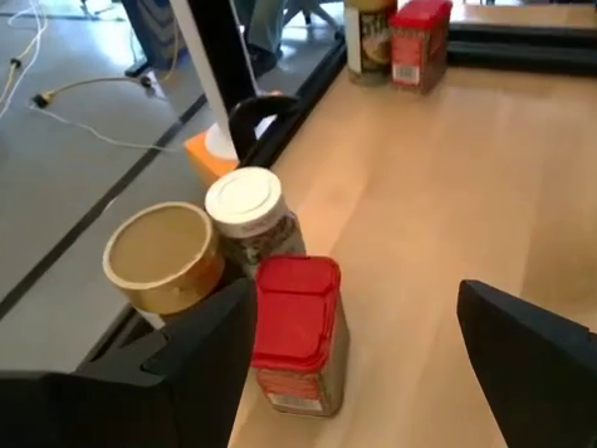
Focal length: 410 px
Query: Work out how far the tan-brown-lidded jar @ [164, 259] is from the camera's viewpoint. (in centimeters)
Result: 20.7 cm
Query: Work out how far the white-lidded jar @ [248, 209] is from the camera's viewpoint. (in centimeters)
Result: 22.1 cm
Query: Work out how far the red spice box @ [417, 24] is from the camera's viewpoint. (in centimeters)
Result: 40.4 cm
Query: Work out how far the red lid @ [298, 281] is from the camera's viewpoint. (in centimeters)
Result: 21.8 cm
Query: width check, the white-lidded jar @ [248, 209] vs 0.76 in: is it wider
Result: yes
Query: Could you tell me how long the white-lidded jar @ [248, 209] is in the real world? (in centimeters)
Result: 5.4 cm
